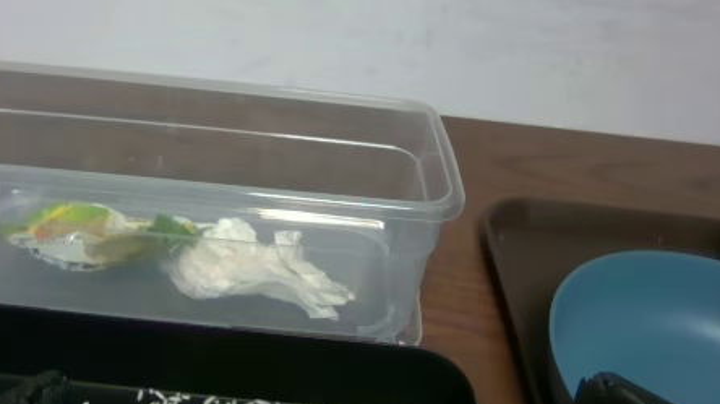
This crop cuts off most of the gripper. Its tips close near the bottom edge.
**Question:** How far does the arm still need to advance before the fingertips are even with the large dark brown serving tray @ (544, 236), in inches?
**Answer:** Looks like 11.2 in.

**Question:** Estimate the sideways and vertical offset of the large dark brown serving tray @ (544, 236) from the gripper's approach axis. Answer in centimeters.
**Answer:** Go 16.7 cm to the right and 12.0 cm down.

